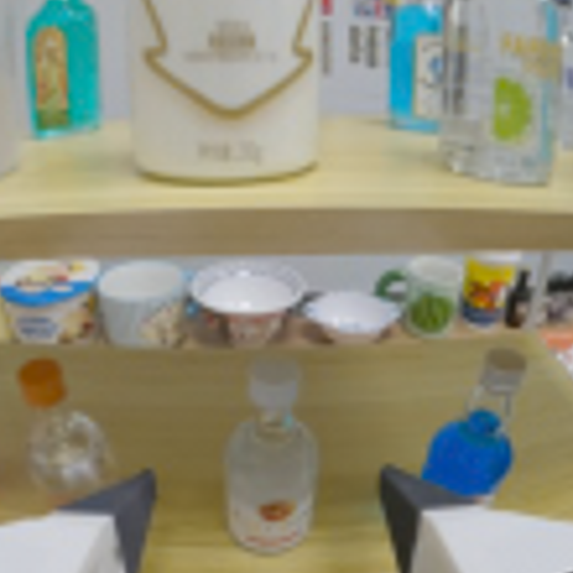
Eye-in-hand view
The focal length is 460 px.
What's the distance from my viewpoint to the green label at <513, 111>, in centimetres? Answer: ~10.6 centimetres.
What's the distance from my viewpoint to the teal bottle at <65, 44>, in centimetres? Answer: ~17.6 centimetres.
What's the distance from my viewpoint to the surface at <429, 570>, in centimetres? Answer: ~8.5 centimetres.
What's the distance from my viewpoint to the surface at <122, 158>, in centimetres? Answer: ~13.9 centimetres.
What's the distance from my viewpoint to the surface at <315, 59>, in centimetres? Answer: ~10.4 centimetres.
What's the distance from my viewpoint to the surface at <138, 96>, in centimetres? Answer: ~10.1 centimetres.
